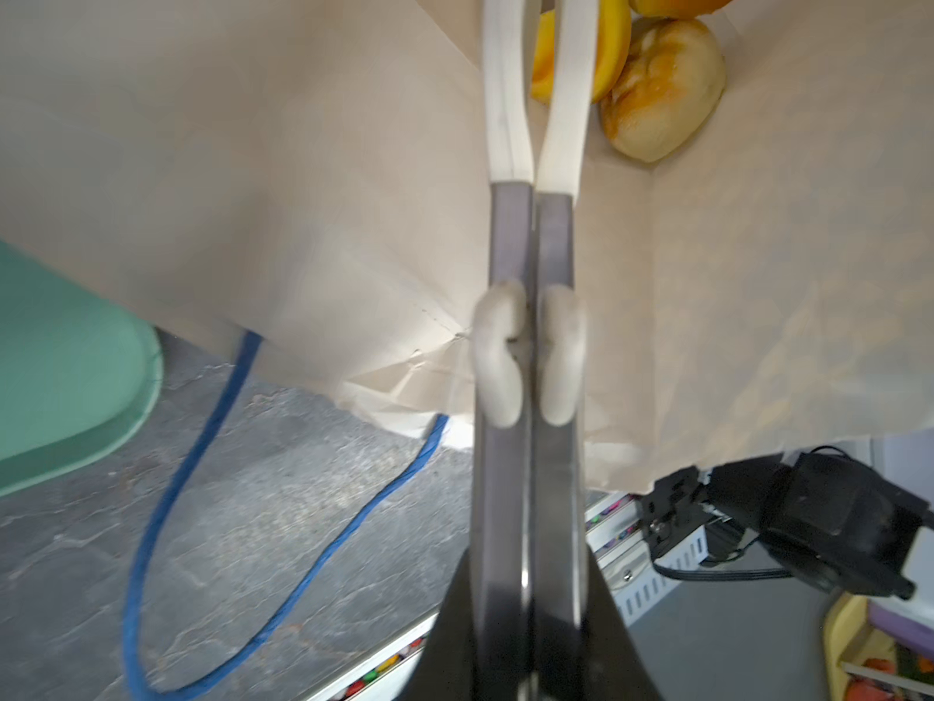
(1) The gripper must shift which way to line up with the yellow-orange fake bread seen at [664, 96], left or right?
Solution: right
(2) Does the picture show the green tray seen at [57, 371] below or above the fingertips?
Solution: above
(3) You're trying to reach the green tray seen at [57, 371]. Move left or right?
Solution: left
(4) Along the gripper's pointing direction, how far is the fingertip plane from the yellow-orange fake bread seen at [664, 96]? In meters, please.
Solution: 0.187 meters
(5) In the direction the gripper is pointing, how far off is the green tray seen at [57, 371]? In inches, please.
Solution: 3.9 inches
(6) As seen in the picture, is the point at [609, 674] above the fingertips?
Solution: no
